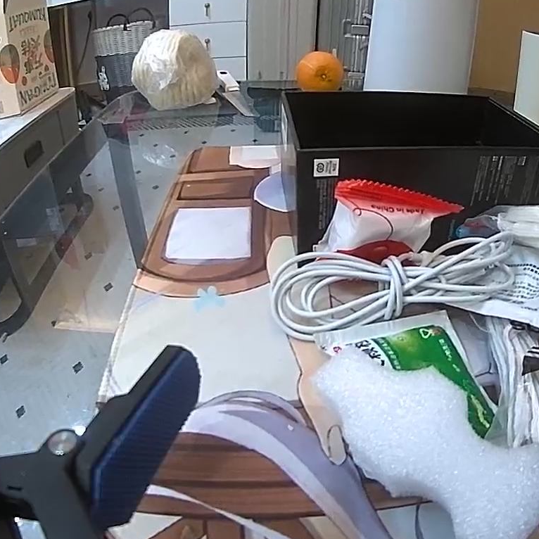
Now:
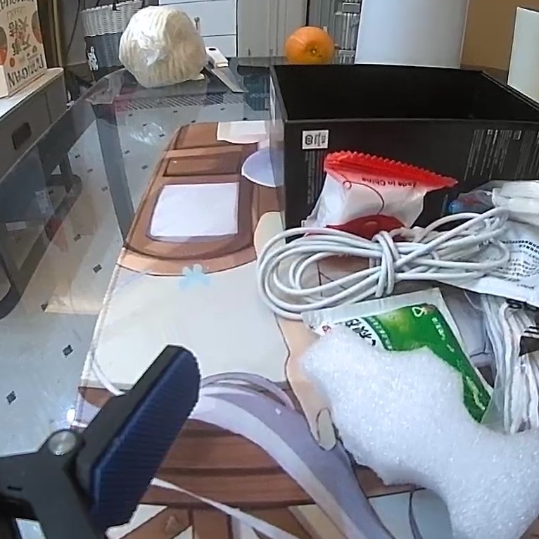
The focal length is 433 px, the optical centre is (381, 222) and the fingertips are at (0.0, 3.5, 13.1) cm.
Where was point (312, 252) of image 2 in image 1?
[323, 276]
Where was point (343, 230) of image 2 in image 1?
[353, 255]
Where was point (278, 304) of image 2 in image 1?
[290, 325]
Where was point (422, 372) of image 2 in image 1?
[429, 389]
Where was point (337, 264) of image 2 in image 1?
[348, 287]
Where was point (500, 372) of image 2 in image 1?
[504, 391]
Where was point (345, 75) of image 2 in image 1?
[354, 104]
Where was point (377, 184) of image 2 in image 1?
[386, 211]
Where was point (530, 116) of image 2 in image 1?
[535, 141]
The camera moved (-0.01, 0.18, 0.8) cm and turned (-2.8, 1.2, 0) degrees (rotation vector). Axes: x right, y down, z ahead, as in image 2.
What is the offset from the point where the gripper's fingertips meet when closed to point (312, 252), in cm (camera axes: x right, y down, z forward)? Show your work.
In image 1: (323, 276)
Lens distortion: small
Without the rotation = (323, 276) rotated by (2.8, -1.2, 0) degrees = (314, 255)
Shift in y = 255 − 252 = 3 px, too small to triangulate
Estimated depth ≈ 20.5 cm
Right of the camera = (x − centre x) × depth ÷ focal length = (312 − 381) × 20.5 ÷ 433 = -3.3 cm
Down from the camera = (y − centre y) × depth ÷ focal length = (252 − 222) × 20.5 ÷ 433 = 1.4 cm
From the fingertips = (right, down, depth) − fingertips = (-3.3, 1.4, 20.5) − (0.0, 3.5, 13.1) = (-3.3, -2.1, 7.4) cm
Between the fingers? no
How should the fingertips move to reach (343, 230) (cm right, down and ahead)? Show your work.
In image 1: (353, 255)
Lens distortion: small
Without the rotation = (353, 255) rotated by (2.8, -1.2, 0) degrees = (344, 234)
Shift in y = 234 − 230 = 4 px, too small to triangulate
Estimated depth ≈ 21.1 cm
Right of the camera = (x − centre x) × depth ÷ focal length = (343 − 381) × 21.1 ÷ 433 = -1.9 cm
Down from the camera = (y − centre y) × depth ÷ focal length = (230 − 222) × 21.1 ÷ 433 = 0.4 cm
From the fingertips = (right, down, depth) − fingertips = (-1.9, 0.4, 21.1) − (0.0, 3.5, 13.1) = (-1.9, -3.1, 8.0) cm
Between the fingers? no
